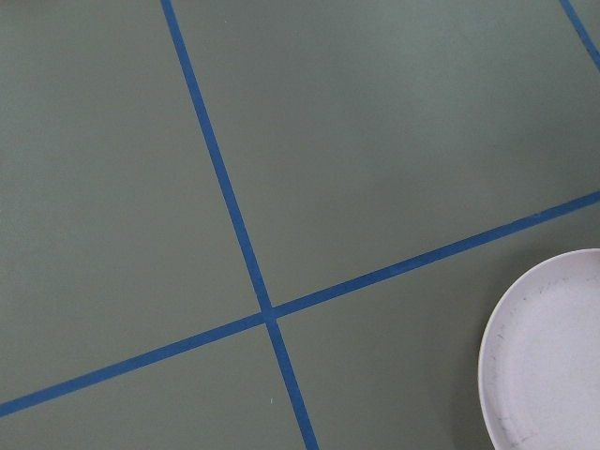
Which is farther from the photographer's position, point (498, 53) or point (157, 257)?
point (498, 53)

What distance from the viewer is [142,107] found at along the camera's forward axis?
0.424 m

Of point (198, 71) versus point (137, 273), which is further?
point (198, 71)

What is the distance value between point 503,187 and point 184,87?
32.2 cm

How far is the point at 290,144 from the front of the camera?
417 millimetres

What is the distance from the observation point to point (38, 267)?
0.387m

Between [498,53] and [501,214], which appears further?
[498,53]

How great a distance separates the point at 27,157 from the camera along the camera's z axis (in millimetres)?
410

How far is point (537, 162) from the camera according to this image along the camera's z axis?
0.417 metres

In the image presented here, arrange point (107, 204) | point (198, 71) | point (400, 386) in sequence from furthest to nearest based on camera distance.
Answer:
point (198, 71) > point (107, 204) > point (400, 386)

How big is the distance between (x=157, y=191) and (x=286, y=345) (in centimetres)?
18.3

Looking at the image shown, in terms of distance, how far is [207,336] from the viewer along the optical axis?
37.6cm

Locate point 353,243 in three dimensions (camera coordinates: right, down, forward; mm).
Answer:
(49, 14, 396)

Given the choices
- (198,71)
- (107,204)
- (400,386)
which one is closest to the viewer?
(400,386)

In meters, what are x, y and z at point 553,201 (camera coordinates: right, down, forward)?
(0.238, -0.025, 0.409)

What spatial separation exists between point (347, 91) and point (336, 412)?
297 mm

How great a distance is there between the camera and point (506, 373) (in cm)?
36.9

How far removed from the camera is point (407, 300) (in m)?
0.386

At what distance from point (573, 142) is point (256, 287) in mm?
335

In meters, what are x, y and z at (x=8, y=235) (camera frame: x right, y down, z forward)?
(-0.264, 0.007, 0.393)

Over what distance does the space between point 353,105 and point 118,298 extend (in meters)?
0.283

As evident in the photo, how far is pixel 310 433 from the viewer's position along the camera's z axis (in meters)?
0.359

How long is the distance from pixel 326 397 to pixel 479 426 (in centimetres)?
13.0
